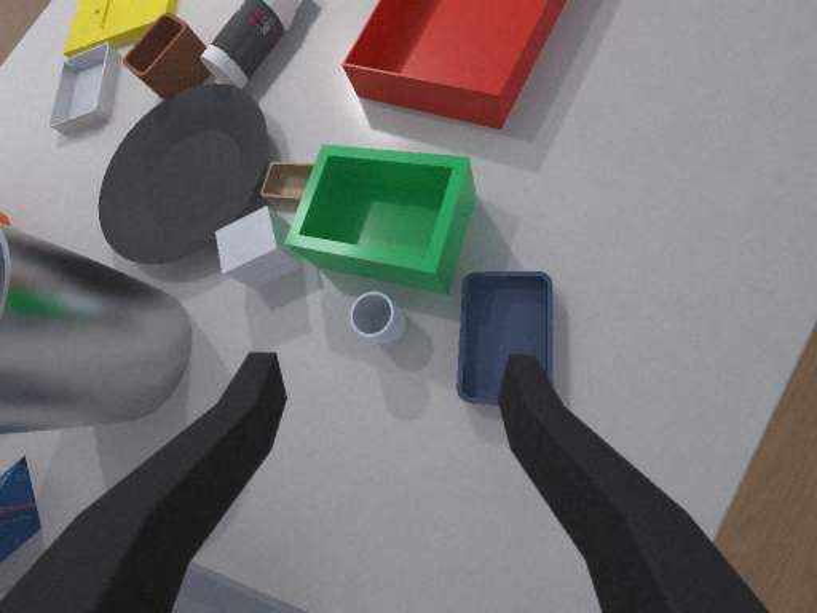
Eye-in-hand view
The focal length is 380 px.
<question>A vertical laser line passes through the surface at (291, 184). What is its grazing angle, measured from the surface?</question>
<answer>90°</answer>
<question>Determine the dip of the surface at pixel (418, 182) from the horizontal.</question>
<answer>90°</answer>
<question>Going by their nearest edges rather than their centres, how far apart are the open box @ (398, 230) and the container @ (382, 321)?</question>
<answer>0.7 in</answer>
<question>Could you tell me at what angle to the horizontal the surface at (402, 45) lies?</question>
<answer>0°</answer>
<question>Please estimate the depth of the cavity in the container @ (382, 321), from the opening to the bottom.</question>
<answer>1.2 in</answer>
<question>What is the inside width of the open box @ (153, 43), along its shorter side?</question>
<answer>1.7 in</answer>
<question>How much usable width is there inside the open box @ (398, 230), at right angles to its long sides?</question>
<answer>2.6 in</answer>
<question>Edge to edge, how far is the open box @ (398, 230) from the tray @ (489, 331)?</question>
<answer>0.5 in</answer>
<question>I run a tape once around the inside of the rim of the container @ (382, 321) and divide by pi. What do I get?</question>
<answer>1.1 in</answer>
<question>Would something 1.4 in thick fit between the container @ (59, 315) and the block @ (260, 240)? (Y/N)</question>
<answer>Y</answer>
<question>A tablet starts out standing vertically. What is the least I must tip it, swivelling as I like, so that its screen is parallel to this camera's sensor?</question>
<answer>68°</answer>
